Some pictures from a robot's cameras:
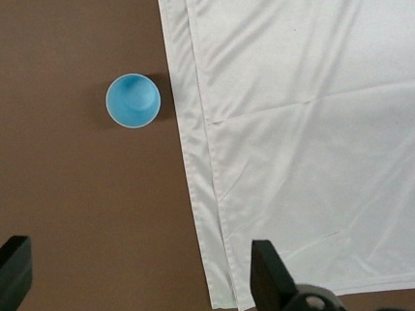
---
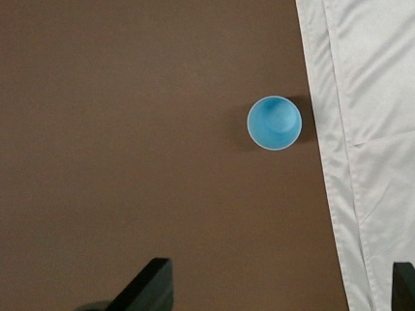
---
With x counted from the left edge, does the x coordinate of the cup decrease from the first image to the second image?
No

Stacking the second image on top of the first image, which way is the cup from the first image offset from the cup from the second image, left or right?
Left

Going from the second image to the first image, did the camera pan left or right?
Right

